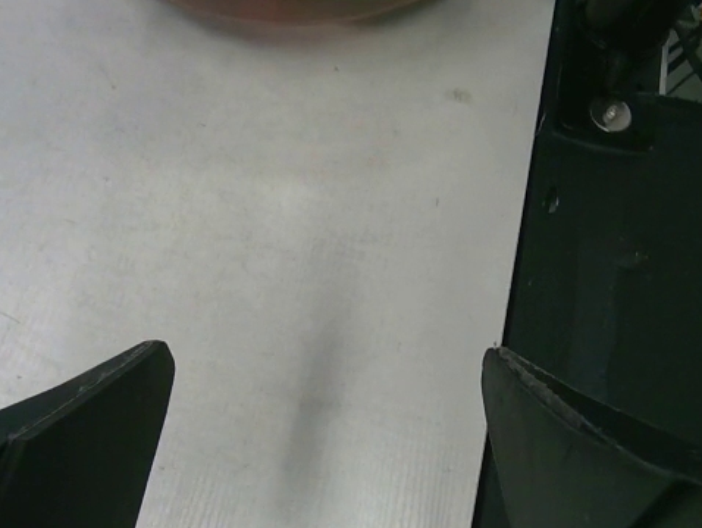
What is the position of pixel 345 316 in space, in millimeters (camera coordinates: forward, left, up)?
(351, 3, -32)

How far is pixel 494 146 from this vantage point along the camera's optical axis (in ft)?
1.323

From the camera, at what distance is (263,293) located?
353 mm

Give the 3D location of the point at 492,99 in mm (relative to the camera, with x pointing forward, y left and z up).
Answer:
(418, -101, 117)

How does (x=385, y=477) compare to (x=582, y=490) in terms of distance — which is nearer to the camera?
(x=582, y=490)

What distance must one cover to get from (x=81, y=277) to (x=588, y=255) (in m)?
0.320

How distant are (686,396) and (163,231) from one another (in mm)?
337

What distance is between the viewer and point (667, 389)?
13.67 inches

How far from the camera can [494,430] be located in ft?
0.446

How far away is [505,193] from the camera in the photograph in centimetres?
39.0

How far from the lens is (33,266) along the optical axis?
348 millimetres

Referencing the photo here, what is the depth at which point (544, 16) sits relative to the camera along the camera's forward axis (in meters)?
0.449

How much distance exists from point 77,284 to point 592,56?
1.264ft

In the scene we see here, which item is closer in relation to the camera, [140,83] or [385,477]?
[385,477]

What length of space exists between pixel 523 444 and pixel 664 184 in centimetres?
35.2

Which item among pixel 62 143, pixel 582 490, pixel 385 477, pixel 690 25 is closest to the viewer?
pixel 582 490

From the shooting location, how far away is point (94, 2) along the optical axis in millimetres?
425

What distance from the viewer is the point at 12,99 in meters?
0.390

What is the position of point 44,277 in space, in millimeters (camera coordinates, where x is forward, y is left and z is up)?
(346, 186, -8)

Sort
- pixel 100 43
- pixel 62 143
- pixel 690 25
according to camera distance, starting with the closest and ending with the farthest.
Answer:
pixel 62 143
pixel 100 43
pixel 690 25

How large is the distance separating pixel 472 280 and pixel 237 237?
0.150 m

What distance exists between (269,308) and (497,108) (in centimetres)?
21.5

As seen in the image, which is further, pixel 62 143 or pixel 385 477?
pixel 62 143
